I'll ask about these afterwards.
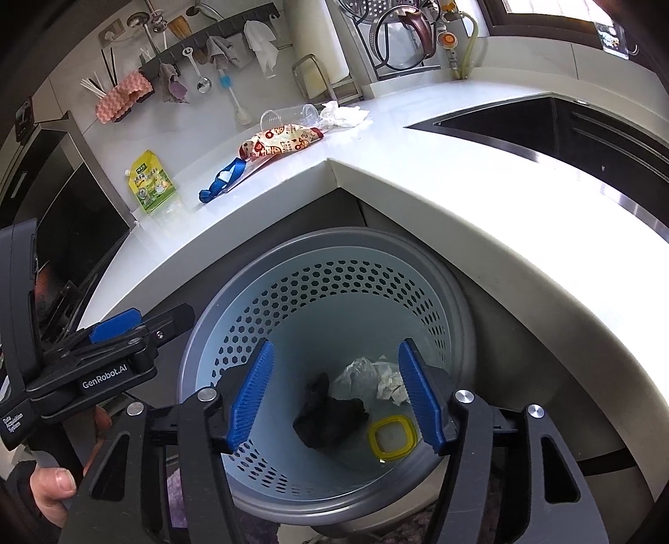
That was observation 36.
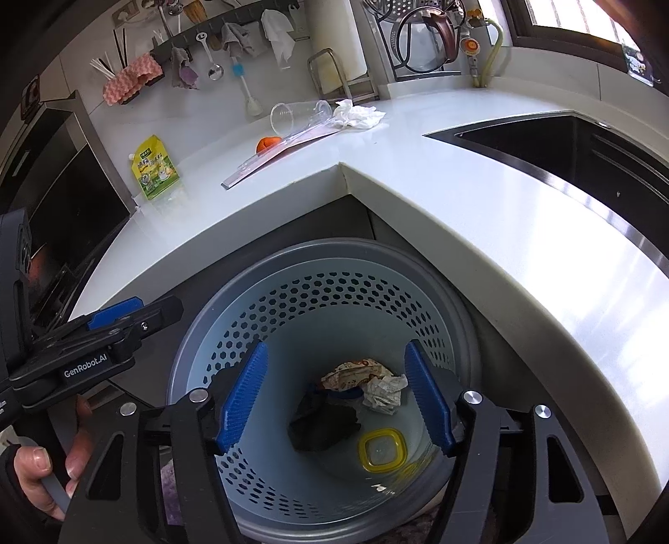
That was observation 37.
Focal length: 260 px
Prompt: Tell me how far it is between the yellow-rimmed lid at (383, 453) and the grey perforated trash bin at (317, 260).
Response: roughly 11.6 in

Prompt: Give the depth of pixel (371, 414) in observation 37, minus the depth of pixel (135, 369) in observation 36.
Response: 8.9 in

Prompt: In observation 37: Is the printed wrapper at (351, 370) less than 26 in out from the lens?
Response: yes

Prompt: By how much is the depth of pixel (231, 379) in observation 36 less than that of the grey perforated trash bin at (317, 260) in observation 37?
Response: 7.0 in

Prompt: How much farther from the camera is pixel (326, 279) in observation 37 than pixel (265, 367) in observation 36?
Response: 7.0 in

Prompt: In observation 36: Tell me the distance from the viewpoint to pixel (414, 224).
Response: roughly 6.5 in

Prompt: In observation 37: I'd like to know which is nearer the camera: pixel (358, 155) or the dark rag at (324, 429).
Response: pixel (358, 155)

